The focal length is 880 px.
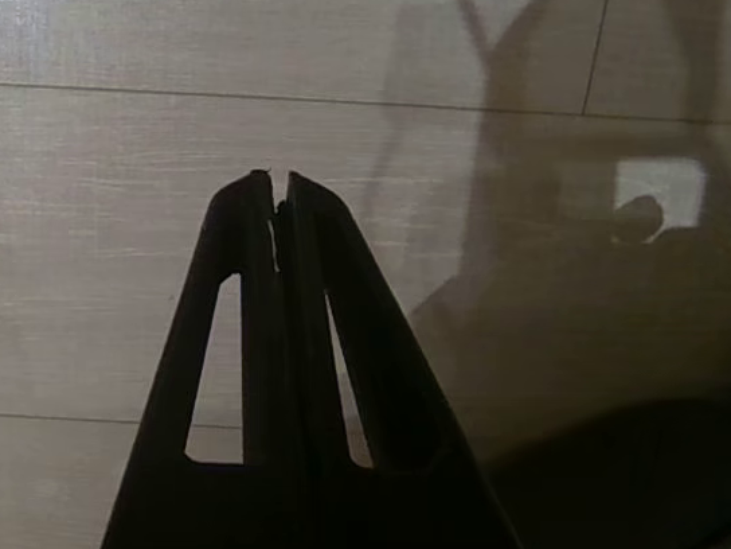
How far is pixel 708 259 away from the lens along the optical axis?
516 mm

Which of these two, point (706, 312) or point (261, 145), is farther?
point (706, 312)

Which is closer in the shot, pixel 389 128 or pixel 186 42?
pixel 186 42

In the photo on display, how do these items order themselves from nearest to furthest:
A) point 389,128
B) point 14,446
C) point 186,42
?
point 186,42 → point 389,128 → point 14,446

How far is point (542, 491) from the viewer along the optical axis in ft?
1.680

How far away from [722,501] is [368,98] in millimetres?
235

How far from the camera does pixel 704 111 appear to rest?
0.480 meters

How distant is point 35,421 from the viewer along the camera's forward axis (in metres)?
0.492

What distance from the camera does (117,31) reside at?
411mm

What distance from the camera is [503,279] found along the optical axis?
50.2 cm

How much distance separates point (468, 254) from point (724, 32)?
0.165 m

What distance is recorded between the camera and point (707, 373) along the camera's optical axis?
54.7 centimetres

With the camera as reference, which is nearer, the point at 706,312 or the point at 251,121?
the point at 251,121

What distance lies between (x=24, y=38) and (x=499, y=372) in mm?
320

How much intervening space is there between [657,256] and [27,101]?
347 millimetres

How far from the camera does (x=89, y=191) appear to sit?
0.442m

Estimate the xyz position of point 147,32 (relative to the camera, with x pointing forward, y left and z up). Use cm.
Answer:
(41.5, 10.7, 11.9)

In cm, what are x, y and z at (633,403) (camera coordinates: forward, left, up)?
(54.8, -15.2, -7.4)

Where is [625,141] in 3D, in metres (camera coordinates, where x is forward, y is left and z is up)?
(0.480, -0.131, 0.069)

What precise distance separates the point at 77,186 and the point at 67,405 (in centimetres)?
13.6

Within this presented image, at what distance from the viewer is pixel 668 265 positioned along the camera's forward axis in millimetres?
514

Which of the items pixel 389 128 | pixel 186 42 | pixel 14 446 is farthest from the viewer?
pixel 14 446
